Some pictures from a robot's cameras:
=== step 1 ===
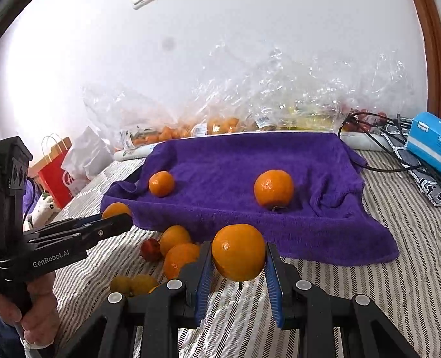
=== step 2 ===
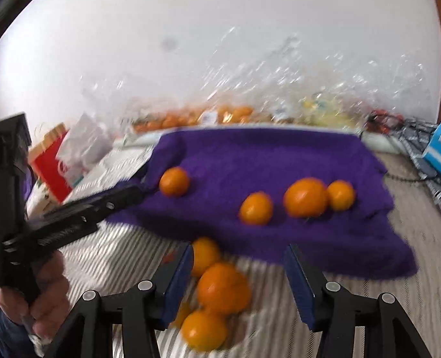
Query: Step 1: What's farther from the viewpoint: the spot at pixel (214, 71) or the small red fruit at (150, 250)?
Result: spot at pixel (214, 71)
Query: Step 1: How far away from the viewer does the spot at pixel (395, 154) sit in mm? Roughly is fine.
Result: 222
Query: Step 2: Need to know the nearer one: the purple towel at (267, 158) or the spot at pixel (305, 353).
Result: spot at pixel (305, 353)
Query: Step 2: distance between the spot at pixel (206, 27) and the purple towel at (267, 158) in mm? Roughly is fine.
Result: 375
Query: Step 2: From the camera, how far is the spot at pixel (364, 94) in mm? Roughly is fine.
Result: 306
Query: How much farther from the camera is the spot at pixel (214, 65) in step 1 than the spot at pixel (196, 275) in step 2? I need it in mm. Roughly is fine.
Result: 274
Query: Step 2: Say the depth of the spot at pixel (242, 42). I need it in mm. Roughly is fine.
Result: 386
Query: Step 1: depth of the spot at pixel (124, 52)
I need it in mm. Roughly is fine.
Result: 509
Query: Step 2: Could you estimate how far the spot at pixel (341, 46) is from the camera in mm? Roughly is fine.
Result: 317
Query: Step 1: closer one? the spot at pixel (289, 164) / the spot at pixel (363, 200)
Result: spot at pixel (363, 200)
